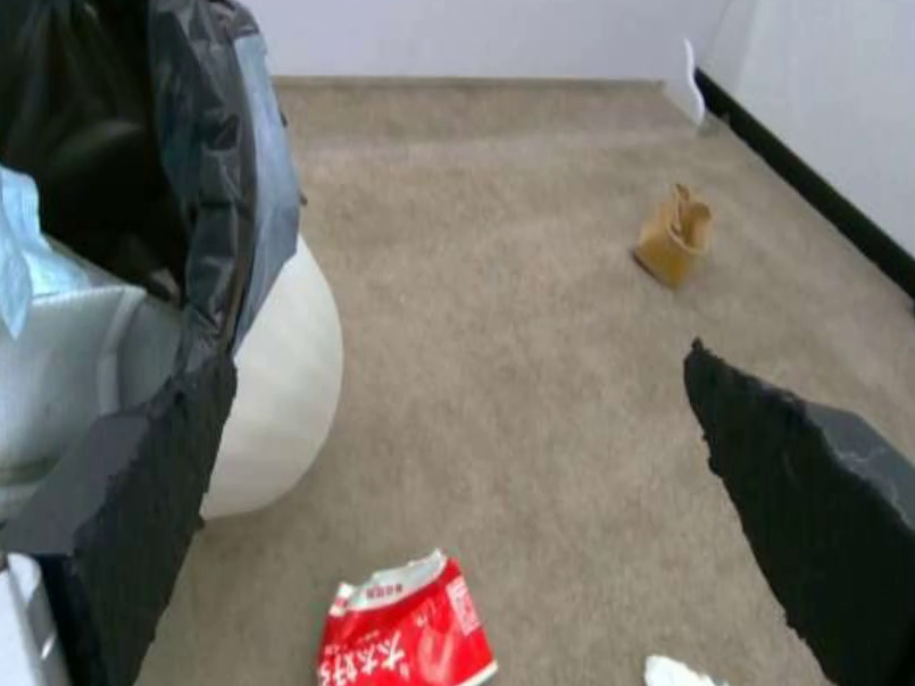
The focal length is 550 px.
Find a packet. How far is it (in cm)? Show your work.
Position in the image: (401, 646)
Opposite edges: (317, 677), (479, 618)
Size in pixels = sqrt((479 - 317)^2 + (677 - 618)^2) = 172 px
Real size: about 15.2 cm
Depth = focal length * real size / size in pixels = 550 * 15.2 / 172 = 48.6 cm
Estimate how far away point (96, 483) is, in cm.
8.2
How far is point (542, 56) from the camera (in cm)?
122.2
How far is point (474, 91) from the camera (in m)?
1.174
